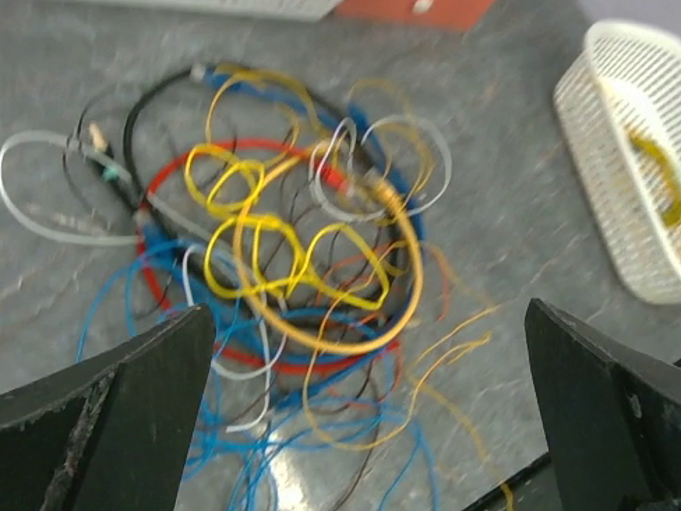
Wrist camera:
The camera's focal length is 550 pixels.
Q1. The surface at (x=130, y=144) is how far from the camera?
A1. 0.426 m

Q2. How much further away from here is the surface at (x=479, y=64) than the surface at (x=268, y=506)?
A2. 0.253 m

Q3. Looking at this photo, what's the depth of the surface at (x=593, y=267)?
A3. 0.592 m

